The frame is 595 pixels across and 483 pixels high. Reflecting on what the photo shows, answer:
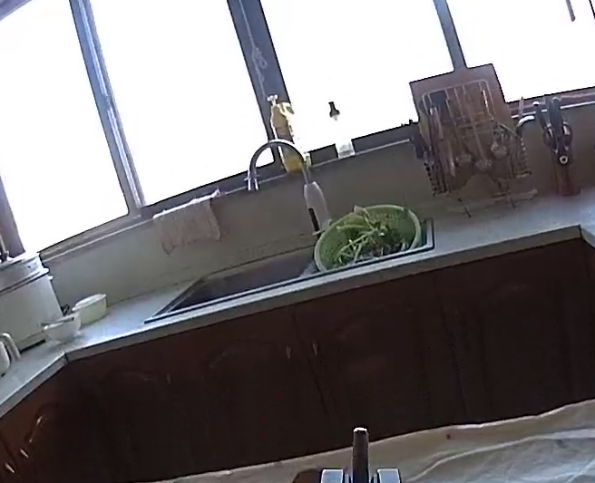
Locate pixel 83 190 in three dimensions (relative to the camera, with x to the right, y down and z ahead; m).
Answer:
(-0.903, -0.239, 2.252)

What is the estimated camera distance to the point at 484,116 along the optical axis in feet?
4.981

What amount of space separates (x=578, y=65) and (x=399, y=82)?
0.641m

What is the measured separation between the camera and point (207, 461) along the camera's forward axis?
1.509 meters

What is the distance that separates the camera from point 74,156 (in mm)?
2227

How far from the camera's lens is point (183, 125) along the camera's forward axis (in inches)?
83.53

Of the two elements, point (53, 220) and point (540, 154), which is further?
point (53, 220)

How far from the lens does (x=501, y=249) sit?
3.974 feet

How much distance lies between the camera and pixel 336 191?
181.0cm

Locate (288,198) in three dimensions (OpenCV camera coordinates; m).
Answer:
(-0.029, -0.141, 1.850)

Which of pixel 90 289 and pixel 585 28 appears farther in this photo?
pixel 90 289

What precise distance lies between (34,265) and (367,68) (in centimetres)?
135.9

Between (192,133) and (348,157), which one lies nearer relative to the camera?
(348,157)

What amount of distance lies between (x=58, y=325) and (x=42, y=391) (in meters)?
0.304

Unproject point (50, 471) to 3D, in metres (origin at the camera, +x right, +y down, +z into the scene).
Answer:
(-0.688, 0.590, 1.319)

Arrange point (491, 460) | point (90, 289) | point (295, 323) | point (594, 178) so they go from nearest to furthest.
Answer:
point (491, 460)
point (295, 323)
point (594, 178)
point (90, 289)

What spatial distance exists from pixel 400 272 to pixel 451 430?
723 millimetres

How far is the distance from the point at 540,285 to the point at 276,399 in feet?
2.379

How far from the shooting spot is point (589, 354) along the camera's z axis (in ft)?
3.953

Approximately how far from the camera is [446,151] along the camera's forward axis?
1552mm

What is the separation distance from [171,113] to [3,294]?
3.034ft

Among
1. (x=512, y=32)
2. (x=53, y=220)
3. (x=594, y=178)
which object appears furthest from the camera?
(x=53, y=220)

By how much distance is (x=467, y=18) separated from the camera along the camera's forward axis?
1.809 metres
